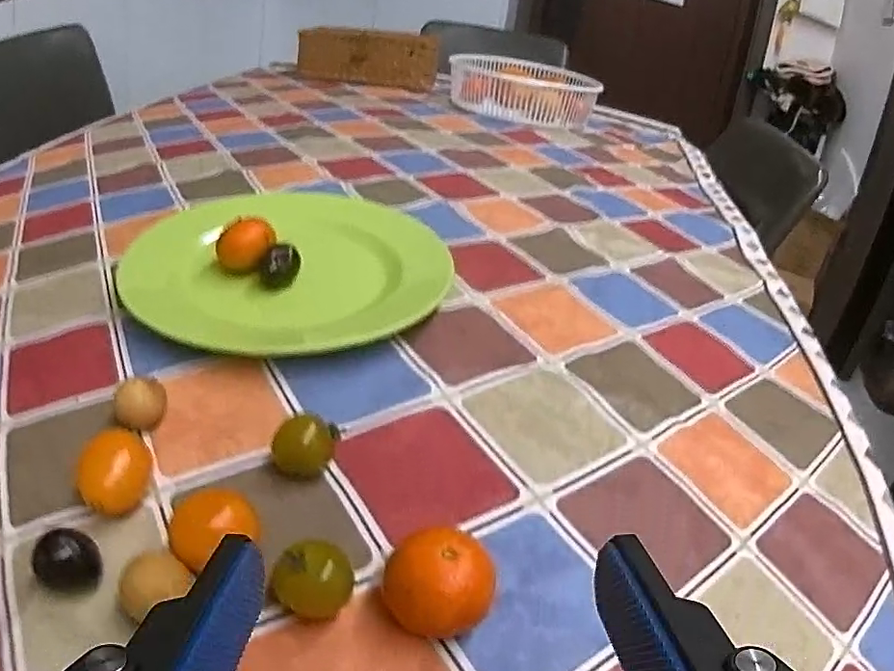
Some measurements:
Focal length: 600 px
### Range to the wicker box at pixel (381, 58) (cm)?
The wicker box at pixel (381, 58) is at a depth of 95.1 cm.

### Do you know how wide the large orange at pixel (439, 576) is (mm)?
The real-world width of the large orange at pixel (439, 576) is close to 37 mm.

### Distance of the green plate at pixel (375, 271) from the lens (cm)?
Looking through the camera, the green plate at pixel (375, 271) is about 39.5 cm away.

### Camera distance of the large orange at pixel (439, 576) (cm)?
Measured from the camera, the large orange at pixel (439, 576) is 18.8 cm away.

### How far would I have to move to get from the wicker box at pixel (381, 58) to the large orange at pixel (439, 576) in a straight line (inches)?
Measured in 3D, the distance from the wicker box at pixel (381, 58) to the large orange at pixel (439, 576) is 39.4 in.

